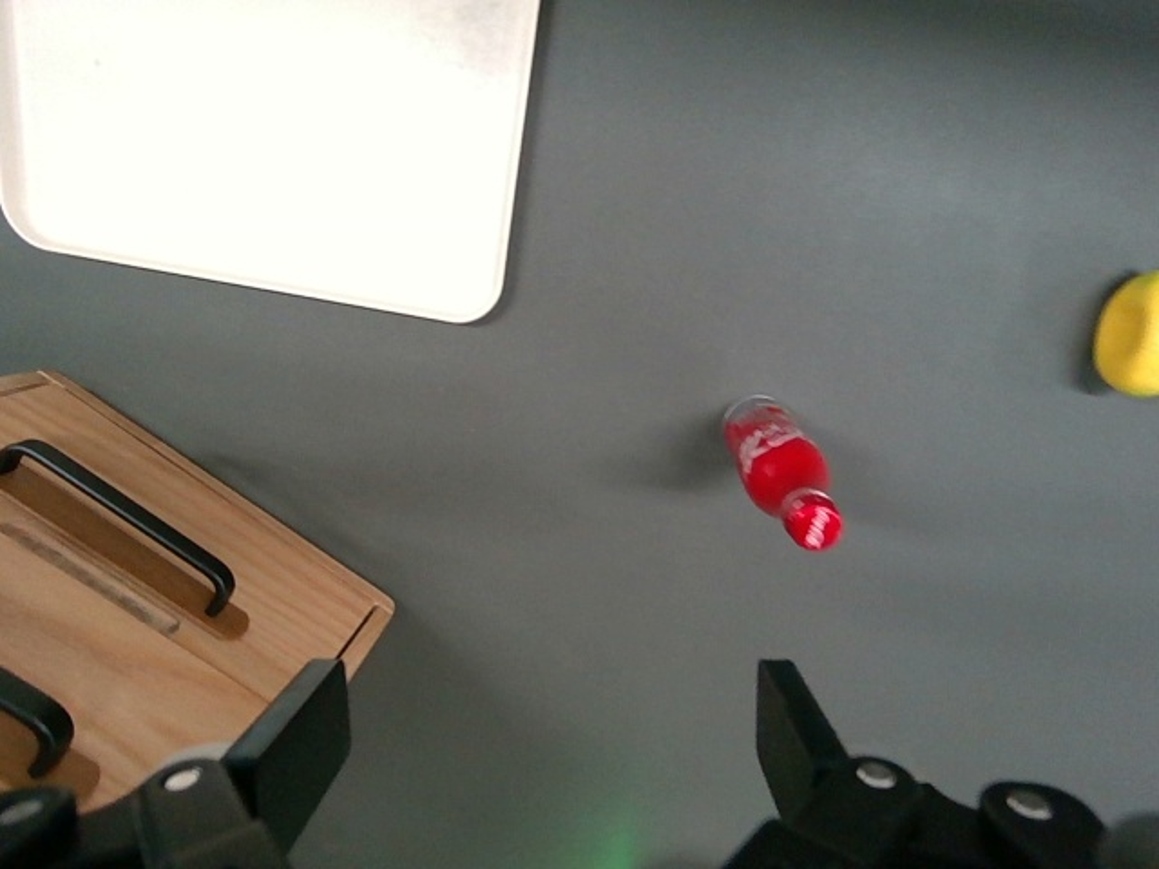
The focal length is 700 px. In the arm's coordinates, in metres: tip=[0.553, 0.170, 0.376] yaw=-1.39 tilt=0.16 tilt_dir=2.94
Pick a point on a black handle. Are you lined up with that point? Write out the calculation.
Black handle: pixel (22, 697)
Going straight down, the gripper lands at: (607, 365)
Gap right in the picture: about -0.256 m
Gap up in the picture: about -0.100 m
Picture right, in the arm's axes = (cos(yaw), sin(yaw)) = (cos(-1.39), sin(-1.39)) = (0.180, -0.984)
Picture up, in the arm's axes = (-sin(yaw), cos(yaw)) = (0.984, 0.180)
Move = gap right * picture right + gap up * picture up = -0.256 * (0.180, -0.984) + (-0.100) * (0.984, 0.180) = (-0.144, 0.234) m
Goal = tip + move = (0.553, 0.170) + (-0.144, 0.234) = (0.409, 0.404) m
Distance to move = sqrt((-0.144)^2 + 0.234^2) = 0.275 m
Lined up (within 0.02 m)? 0.275 >= 0.02, so no
